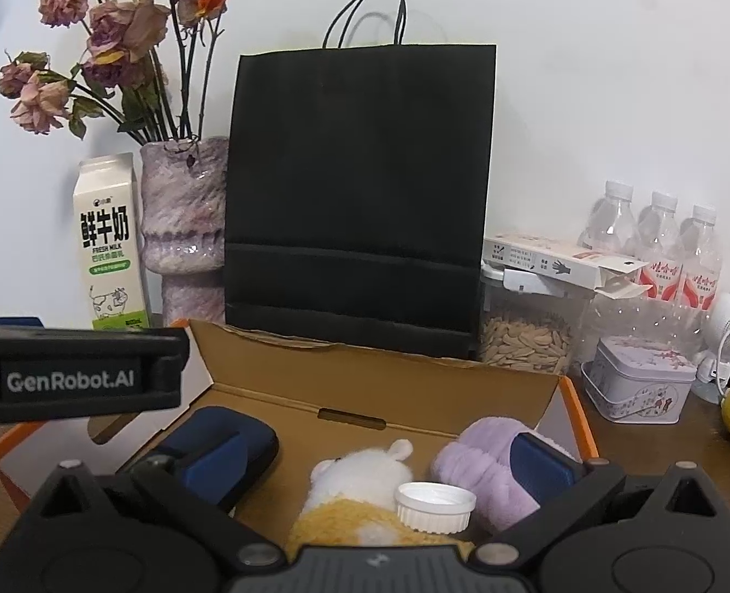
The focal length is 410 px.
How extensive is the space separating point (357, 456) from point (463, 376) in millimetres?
110

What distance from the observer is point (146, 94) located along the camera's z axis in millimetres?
341

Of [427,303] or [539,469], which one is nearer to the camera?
[539,469]

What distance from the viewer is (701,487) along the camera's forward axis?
0.058 m

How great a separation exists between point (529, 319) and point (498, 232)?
0.122 meters

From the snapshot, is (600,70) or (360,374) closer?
(360,374)

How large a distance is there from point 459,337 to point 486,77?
0.235m

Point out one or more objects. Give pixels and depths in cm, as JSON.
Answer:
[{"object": "dark blue case", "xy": [221, 448], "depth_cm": 10.8}, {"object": "tin", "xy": [639, 383], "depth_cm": 31.3}, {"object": "white ribbed lid", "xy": [436, 505], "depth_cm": 17.4}, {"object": "seed jar", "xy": [529, 328], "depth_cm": 36.9}]

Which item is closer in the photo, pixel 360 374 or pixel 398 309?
pixel 360 374

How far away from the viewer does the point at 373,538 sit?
152mm

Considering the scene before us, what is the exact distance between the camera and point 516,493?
0.573ft

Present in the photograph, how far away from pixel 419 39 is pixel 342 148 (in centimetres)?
19.0

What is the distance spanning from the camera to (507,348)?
0.375 meters

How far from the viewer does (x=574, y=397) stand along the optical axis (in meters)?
0.241

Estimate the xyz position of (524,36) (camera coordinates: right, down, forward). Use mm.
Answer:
(176, -304, 369)

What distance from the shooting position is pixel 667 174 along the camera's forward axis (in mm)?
369

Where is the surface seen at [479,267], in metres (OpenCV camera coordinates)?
(0.099, -0.026, 0.344)

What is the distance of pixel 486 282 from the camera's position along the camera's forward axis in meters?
0.360
